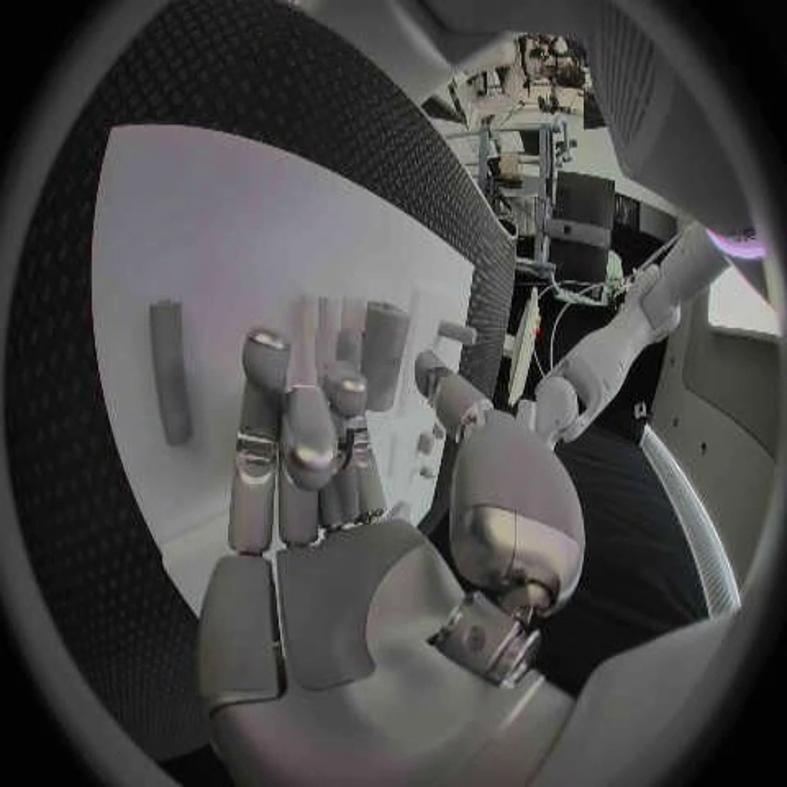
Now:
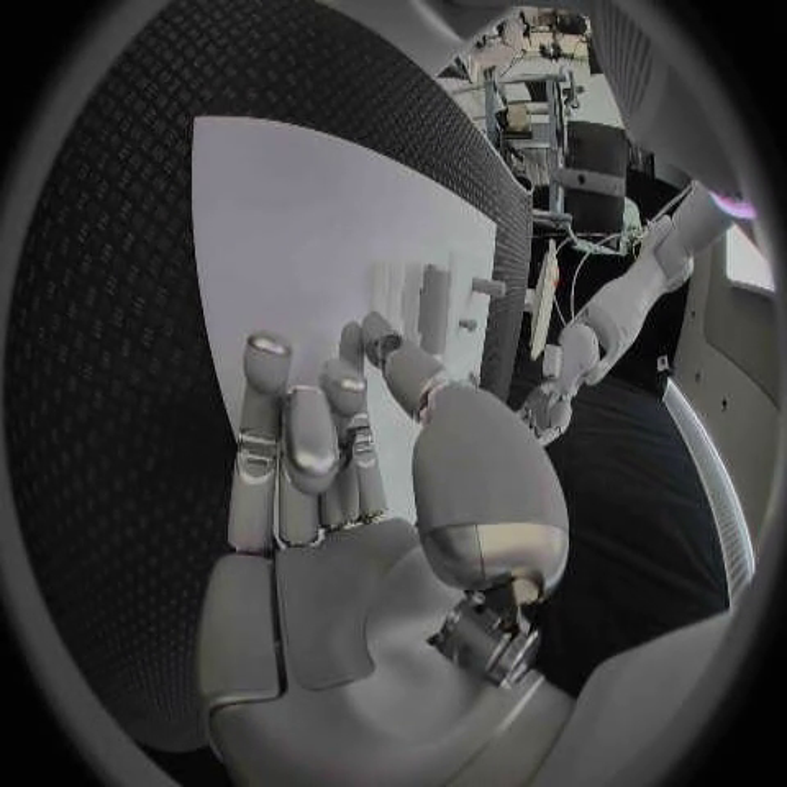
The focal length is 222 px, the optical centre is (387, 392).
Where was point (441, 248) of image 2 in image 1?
[400, 285]
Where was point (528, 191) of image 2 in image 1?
[512, 235]
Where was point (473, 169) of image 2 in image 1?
[449, 202]
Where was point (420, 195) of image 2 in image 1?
[375, 221]
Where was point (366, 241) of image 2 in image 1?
[295, 269]
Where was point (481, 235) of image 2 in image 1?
[455, 276]
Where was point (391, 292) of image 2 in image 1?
[326, 333]
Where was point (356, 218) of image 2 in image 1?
[283, 241]
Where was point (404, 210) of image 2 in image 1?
[351, 236]
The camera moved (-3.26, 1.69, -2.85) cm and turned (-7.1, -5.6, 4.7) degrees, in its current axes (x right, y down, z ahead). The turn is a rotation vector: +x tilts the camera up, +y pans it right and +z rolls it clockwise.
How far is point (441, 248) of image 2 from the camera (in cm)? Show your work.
Match in image 1: (400, 285)
Lens distortion: too large to triangulate
Estimated depth ≈ 20.2 cm
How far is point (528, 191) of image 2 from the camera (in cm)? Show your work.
Match in image 1: (512, 235)
Lens distortion: too large to triangulate
Estimated depth ≈ 39.7 cm
